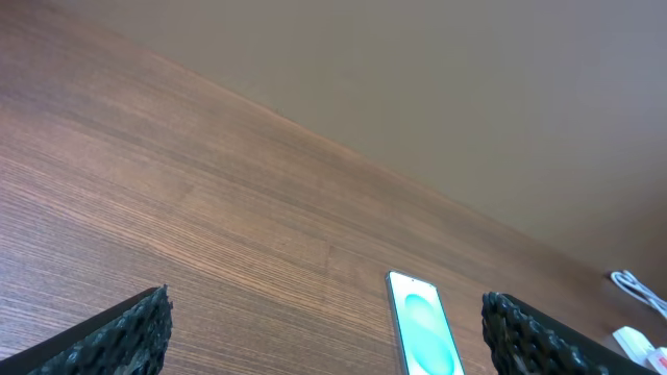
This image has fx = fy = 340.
- remaining stroke from the jaw tips to the phone: 16 cm.
- claw alignment to the phone: Right 9 cm; down 21 cm.
